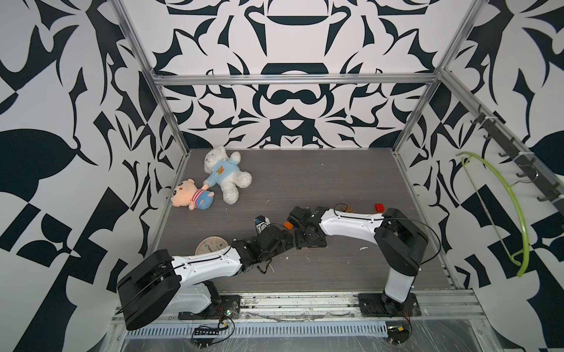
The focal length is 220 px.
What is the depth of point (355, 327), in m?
0.721
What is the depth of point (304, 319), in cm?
73.1
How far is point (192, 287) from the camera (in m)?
0.592
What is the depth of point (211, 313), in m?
0.663
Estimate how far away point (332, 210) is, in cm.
64.3
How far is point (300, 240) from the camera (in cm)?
81.0
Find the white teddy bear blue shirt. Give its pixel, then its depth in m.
(230, 178), 1.018 m
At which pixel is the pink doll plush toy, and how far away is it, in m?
(201, 198), 0.945 m
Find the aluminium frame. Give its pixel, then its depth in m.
(254, 307), 0.763 m
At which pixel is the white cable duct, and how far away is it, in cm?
(350, 328), 72.0 cm
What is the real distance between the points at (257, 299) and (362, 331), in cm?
35.4
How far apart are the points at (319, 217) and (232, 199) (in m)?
0.450
